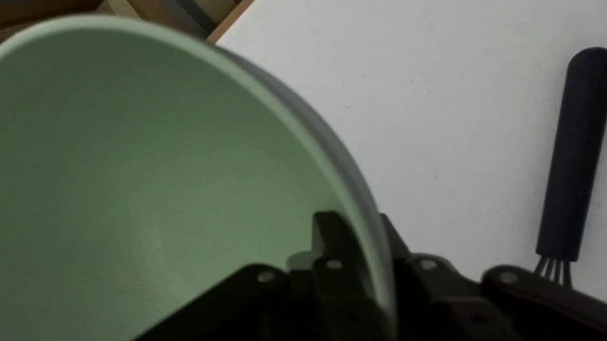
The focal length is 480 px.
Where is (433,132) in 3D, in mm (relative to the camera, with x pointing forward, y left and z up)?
(320, -84, 25)

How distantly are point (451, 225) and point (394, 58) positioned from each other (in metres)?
0.116

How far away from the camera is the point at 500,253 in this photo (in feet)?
1.026

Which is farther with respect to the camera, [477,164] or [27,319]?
[477,164]

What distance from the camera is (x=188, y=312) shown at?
10.3cm

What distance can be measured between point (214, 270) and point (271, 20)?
0.212 metres

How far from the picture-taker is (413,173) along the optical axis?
1.066 feet

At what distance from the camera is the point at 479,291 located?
0.399 ft

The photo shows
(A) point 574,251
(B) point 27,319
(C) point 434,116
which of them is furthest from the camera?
(C) point 434,116

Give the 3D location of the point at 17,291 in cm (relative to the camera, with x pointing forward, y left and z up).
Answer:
(18.1, 11.3, -4.8)

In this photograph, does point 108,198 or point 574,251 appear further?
point 574,251

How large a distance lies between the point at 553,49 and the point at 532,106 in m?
0.035

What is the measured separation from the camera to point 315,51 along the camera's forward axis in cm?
34.0

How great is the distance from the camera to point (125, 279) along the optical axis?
7.82 inches

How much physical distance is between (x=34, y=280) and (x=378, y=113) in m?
0.230

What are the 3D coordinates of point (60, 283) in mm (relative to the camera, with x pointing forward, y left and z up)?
(189, 100, -46)

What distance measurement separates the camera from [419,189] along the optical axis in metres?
0.324

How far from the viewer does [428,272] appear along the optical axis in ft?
0.415

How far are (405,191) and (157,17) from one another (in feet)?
0.885

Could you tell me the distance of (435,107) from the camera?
320 millimetres

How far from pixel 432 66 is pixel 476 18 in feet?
0.124

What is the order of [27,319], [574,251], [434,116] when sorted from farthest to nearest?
[434,116]
[574,251]
[27,319]

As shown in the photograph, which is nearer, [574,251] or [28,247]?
[28,247]
